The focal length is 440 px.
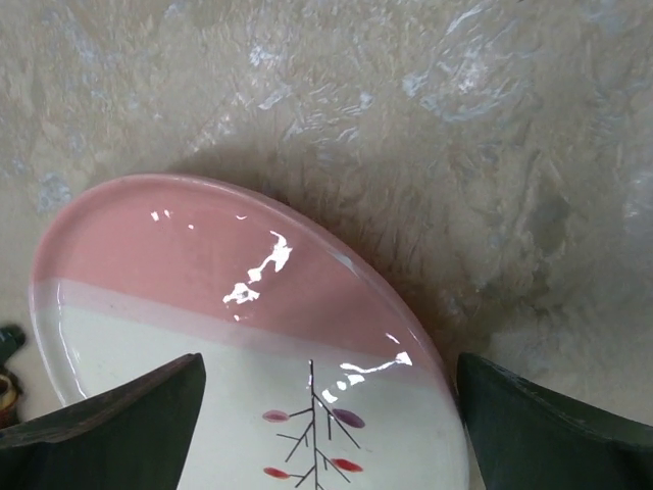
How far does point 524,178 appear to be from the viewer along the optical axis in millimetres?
133

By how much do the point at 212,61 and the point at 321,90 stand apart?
0.04 m

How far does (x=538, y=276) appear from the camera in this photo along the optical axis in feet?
0.47

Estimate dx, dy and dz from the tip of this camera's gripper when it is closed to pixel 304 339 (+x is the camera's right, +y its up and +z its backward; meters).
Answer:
(-0.009, 0.001, -0.026)

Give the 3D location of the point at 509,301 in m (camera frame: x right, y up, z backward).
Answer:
(0.063, -0.019, -0.150)

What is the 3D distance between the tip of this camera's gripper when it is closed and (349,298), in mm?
23

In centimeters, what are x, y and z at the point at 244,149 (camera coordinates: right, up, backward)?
(-3.1, 3.6, -16.8)

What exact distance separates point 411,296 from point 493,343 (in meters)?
0.03

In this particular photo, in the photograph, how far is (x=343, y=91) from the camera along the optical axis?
0.475 feet

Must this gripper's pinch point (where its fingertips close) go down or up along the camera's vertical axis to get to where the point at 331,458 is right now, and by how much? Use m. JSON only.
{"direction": "down", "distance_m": 0.055}

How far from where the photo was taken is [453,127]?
13.5cm

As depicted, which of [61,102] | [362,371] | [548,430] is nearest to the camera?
[548,430]

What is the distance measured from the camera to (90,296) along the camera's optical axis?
21.4 centimetres

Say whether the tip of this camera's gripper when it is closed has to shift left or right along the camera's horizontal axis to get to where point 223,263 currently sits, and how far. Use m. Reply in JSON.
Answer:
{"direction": "left", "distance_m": 0.040}

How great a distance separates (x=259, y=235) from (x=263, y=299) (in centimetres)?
2.8

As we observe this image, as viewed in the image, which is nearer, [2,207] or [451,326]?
[451,326]

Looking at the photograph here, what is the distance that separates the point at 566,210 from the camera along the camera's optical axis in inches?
5.17

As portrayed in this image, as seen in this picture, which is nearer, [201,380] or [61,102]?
[201,380]

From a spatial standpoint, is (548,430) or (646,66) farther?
(646,66)

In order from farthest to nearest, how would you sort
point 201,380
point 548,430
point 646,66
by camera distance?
point 201,380 > point 646,66 > point 548,430

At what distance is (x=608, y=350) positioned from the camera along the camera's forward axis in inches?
5.61

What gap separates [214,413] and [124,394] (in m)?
0.12

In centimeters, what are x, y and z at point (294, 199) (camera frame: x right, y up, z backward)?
(-1.2, 1.7, -16.8)

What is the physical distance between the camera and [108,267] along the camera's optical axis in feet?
0.66

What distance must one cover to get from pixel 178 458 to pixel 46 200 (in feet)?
0.55

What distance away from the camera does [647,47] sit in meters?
0.11

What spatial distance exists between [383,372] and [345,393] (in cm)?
2.2
